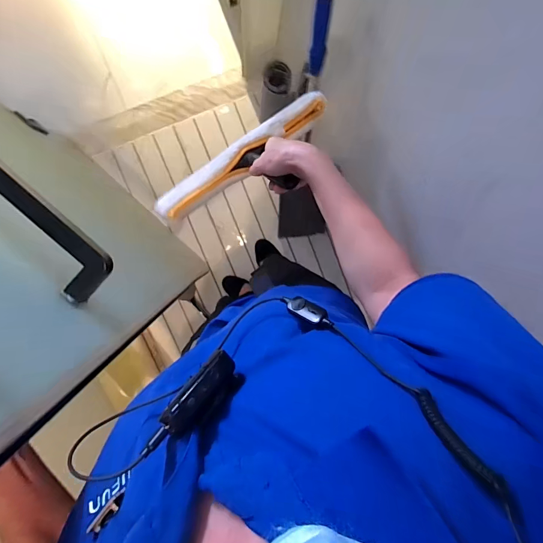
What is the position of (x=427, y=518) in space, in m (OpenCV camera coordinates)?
(0.066, 0.104, 0.148)

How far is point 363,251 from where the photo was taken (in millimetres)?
416

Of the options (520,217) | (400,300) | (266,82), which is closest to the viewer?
(400,300)

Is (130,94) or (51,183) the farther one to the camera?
(130,94)

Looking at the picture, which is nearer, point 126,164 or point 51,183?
point 51,183

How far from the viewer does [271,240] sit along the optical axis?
1269 mm

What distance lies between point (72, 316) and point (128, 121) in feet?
2.980

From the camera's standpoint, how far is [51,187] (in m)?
0.963

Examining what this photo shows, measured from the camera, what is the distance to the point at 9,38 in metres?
1.163

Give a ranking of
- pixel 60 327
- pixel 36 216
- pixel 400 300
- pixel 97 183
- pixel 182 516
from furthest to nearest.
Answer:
pixel 97 183
pixel 60 327
pixel 36 216
pixel 400 300
pixel 182 516

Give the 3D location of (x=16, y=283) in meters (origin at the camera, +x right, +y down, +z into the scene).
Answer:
(-0.318, 0.015, 0.439)

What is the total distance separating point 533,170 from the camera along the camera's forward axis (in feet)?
2.027

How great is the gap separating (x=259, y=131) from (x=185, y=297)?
76.3 centimetres

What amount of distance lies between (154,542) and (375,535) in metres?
0.115

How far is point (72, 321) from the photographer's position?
0.498 m

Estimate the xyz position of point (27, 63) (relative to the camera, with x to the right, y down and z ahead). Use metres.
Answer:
(-0.817, -0.696, 1.180)

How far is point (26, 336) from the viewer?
0.443 meters

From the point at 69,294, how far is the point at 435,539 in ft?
1.415

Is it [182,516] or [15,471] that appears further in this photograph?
[15,471]

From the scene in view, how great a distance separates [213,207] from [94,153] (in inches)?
16.94

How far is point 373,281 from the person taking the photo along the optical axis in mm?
405

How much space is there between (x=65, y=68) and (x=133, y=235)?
625 millimetres

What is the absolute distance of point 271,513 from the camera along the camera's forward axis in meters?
0.172
